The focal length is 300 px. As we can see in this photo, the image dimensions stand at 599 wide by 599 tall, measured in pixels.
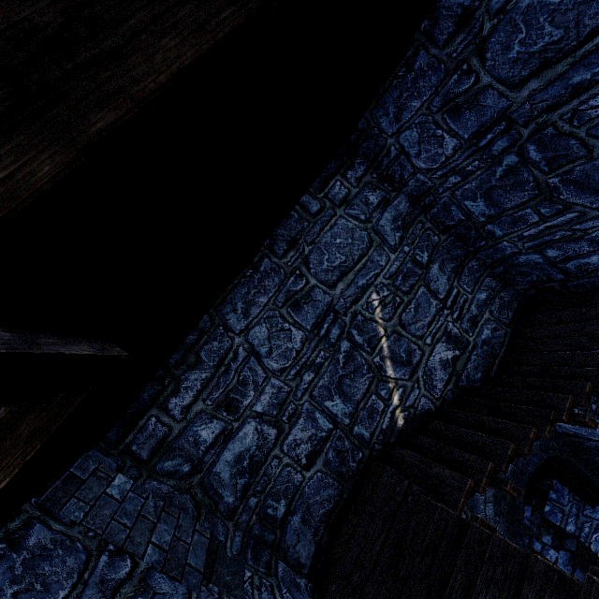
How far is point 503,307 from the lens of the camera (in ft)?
19.2

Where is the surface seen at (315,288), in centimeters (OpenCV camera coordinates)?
(26, -17, 480)

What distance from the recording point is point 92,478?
2762mm

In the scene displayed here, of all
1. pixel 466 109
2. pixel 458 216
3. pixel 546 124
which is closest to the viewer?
pixel 546 124

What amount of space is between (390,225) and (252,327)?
3120 millimetres

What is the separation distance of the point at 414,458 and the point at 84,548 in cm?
357

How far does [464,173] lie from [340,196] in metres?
1.96

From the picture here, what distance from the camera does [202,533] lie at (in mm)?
3051

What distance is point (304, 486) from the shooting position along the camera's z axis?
4207mm

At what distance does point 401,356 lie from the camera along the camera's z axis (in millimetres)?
5020

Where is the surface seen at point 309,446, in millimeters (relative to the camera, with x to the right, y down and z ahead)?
(142, 2128, 4324)

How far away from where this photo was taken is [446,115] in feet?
13.7

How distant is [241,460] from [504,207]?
5.49m

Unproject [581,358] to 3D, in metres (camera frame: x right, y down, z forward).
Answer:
(4.15, 0.87, 4.41)

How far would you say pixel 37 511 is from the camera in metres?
2.21

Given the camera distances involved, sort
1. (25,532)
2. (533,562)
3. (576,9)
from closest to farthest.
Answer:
(533,562), (25,532), (576,9)

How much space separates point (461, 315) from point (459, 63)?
3842mm

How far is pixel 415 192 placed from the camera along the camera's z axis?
5.43 m

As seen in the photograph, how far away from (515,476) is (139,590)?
21.6 feet

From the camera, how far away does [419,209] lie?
5574mm

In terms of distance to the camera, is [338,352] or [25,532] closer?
[25,532]

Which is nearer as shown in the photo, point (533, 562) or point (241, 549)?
point (533, 562)

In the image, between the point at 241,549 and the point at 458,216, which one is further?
the point at 458,216
